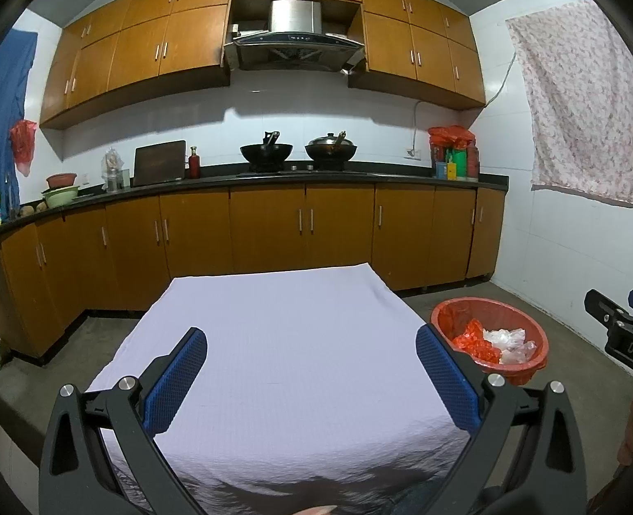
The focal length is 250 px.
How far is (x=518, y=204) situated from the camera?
139.4 cm

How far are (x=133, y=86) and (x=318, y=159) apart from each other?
136.3 centimetres

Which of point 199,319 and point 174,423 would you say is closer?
point 174,423

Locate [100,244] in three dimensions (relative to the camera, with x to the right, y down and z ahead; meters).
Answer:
(-1.253, -0.075, 1.070)

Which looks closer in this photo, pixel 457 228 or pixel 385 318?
pixel 385 318

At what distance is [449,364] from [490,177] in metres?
2.188

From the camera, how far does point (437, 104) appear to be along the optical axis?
1.756 m

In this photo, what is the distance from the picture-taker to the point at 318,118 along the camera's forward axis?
5.404 ft

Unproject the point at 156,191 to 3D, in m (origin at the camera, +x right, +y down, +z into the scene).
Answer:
(-0.815, -0.334, 1.076)

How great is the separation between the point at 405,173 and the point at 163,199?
5.718 feet

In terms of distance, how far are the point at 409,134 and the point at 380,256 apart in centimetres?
114.1

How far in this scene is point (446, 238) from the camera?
4.910 feet

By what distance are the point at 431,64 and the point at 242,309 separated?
77.97 inches

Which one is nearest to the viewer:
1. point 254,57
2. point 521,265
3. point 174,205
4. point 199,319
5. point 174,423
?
point 174,423

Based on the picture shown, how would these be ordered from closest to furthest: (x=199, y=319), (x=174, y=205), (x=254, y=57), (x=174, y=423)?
(x=174, y=423)
(x=199, y=319)
(x=174, y=205)
(x=254, y=57)

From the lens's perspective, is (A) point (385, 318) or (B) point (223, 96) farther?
(B) point (223, 96)

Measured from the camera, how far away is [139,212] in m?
1.085

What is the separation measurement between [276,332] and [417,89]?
1.948 m

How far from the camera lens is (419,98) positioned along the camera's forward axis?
168.9cm

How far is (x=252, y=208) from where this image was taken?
3.989 feet

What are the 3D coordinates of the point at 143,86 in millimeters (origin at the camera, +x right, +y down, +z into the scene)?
(-1128, -1118, 1077)

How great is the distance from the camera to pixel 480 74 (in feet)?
4.503

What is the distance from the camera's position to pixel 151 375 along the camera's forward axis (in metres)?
0.069
